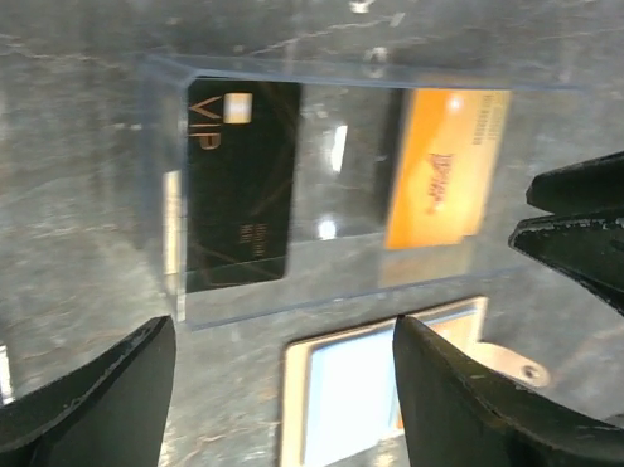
**Question:** Horizontal direction for moving the black VIP card near (x=243, y=113) to the orange-yellow credit card near (x=450, y=139)? (left/right)
**Answer:** right

**Question:** moving the gripper 6 centimeters forward: do the fingertips end up past the orange-yellow credit card near (x=450, y=139)? (yes/no)
**Answer:** no

